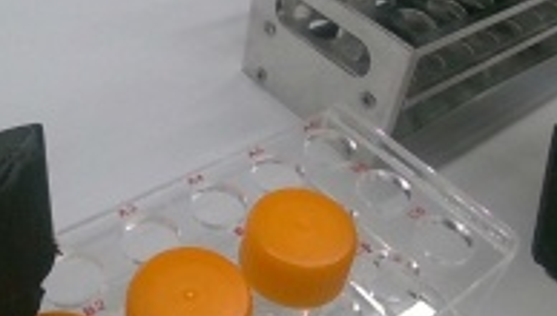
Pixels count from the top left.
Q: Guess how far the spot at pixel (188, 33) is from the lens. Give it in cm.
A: 38.4 cm
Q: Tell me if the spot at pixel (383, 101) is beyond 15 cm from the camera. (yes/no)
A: yes
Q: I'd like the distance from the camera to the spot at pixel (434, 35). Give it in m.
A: 0.273 m
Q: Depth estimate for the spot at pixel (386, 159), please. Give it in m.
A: 0.212 m
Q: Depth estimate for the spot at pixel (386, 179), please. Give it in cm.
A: 20.6 cm
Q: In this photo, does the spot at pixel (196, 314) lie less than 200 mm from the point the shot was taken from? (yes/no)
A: yes
